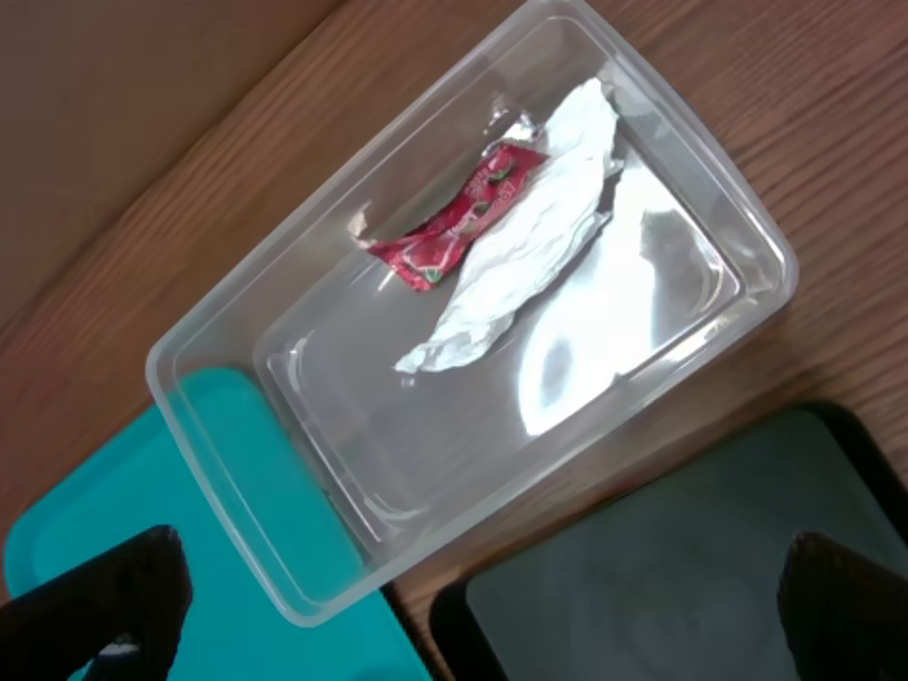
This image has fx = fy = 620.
Question: Tell me whether the red wrapper is left or right of the end effector.
Answer: left

Question: How far must the end effector move forward until its tips are level with the red wrapper in cm?
Answer: 30.3 cm

